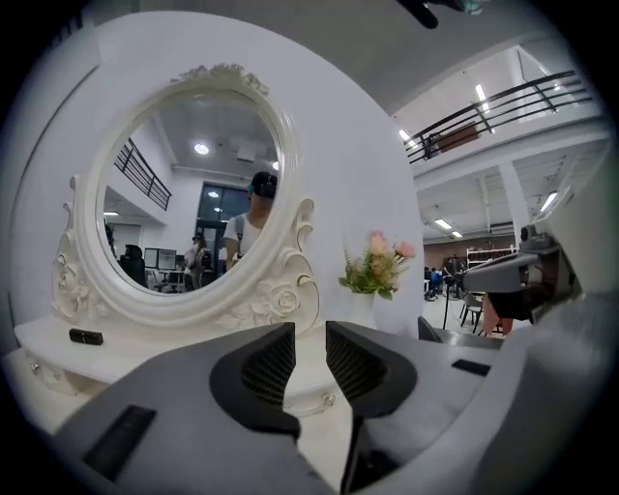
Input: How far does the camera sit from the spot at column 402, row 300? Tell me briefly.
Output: Roughly 556 millimeters from the viewpoint.
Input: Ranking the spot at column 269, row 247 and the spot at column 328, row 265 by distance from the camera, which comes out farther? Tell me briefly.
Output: the spot at column 328, row 265
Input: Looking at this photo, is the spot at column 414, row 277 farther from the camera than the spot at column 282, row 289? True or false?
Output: true
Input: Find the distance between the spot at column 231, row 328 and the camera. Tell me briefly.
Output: 240 millimeters from the camera.
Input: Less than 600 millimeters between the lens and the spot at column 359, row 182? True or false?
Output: true
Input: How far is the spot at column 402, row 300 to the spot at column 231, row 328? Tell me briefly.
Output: Roughly 644 millimeters.
